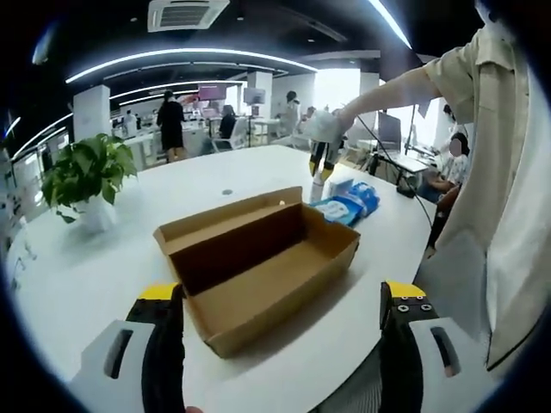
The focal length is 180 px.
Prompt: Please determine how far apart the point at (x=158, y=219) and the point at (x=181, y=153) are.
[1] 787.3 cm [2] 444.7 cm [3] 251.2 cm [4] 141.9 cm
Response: 3

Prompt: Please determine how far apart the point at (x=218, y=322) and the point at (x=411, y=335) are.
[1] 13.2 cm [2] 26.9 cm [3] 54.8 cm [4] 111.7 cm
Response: 2

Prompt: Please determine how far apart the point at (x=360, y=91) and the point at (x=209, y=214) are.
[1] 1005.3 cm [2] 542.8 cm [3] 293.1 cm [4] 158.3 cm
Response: 2

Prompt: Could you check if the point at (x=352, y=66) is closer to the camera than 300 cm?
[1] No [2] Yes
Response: 1

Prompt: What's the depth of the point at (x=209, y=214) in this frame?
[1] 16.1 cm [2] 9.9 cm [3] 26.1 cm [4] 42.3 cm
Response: 4

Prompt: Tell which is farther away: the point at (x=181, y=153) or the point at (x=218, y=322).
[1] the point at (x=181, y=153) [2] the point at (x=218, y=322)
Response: 1

